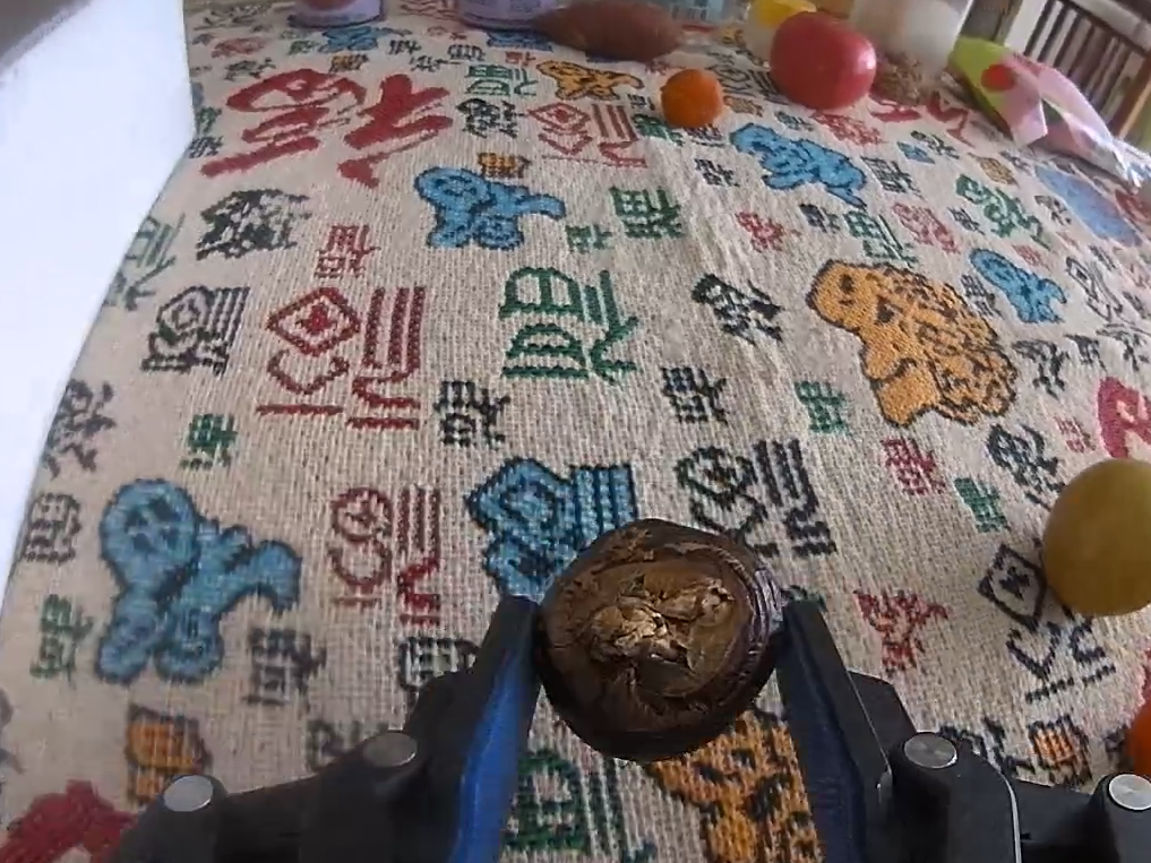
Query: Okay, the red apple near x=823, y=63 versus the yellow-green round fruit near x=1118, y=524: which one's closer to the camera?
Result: the yellow-green round fruit
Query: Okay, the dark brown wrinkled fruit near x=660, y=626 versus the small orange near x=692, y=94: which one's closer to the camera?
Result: the dark brown wrinkled fruit
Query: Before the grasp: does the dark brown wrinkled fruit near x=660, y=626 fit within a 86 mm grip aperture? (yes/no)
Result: yes
